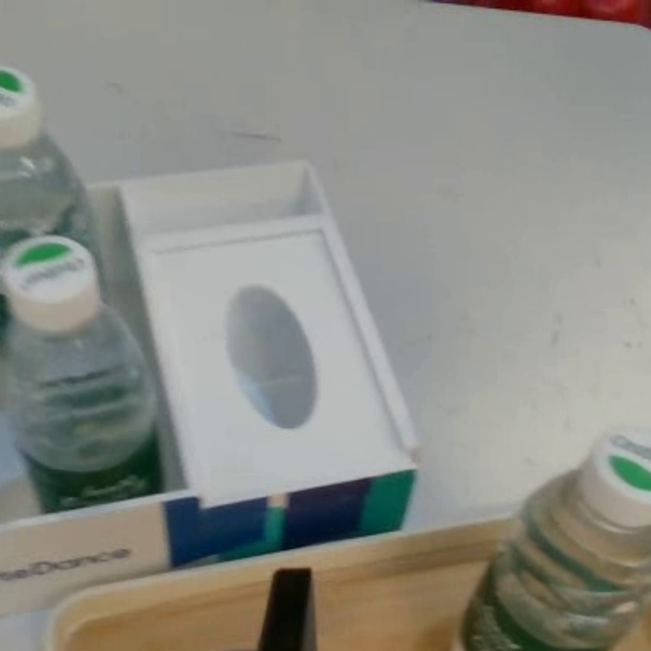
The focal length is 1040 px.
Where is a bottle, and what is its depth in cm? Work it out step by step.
Position in the image: (568, 582)
Edge pixels: (506, 535), (640, 614)
Apparent span = sqrt((640 - 506)^2 + (614 - 535)^2) = 156 px
Real span ≈ 5.8 cm
Distance = focal length * real span / apparent span = 1040 * 5.8 / 156 = 38.7 cm
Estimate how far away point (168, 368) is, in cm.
48.5
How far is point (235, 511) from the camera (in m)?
0.464
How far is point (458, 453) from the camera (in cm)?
56.6
